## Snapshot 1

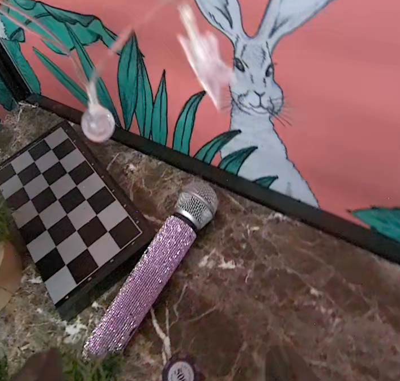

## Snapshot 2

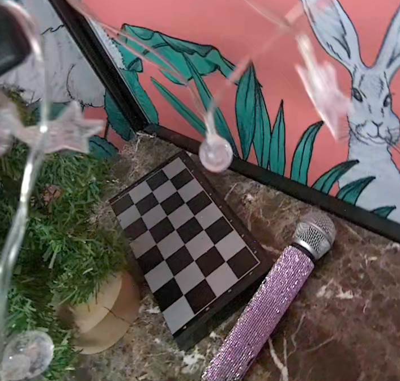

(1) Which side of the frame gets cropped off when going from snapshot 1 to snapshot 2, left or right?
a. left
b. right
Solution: b
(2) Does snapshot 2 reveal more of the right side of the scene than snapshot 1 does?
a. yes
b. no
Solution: b
